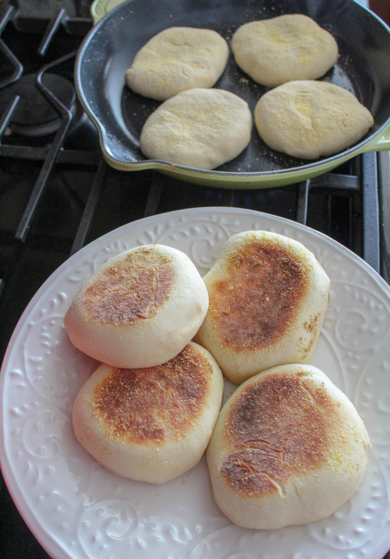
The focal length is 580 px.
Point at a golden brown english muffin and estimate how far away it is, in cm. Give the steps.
Pixel: (286, 449)
Endpoints: (231, 520), (334, 387)
Size in the image = √((334 - 231)² + (520 - 387)²) = 168 px
Physical size ≈ 9.0 cm
Depth = focal length × physical size / size in the image = 580 × 9.0 / 168 = 31.1 cm
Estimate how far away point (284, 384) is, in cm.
33.2
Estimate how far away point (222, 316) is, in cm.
35.9
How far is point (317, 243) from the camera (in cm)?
40.4
